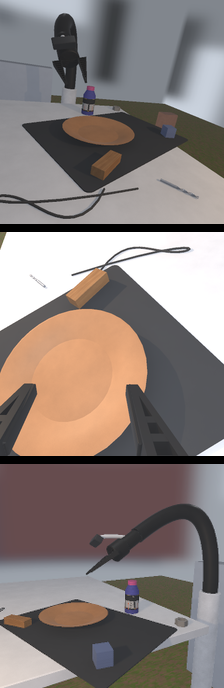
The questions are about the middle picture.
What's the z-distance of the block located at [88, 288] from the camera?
322 millimeters

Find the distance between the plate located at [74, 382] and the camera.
254 millimeters

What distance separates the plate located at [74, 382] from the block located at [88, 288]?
161 millimeters

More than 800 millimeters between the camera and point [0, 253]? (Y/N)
N

